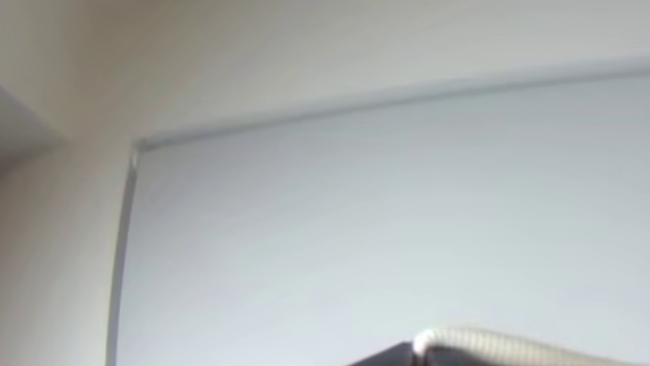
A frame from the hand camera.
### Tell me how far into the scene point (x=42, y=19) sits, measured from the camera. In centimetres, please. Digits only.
110.9

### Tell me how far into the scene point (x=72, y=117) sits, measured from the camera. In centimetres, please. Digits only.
122.5

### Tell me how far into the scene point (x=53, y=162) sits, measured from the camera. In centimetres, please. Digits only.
123.3

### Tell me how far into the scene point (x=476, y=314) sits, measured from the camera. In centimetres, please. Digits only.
76.0

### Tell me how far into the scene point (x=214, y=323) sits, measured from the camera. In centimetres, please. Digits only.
90.7

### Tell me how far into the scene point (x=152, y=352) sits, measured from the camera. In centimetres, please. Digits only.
92.6

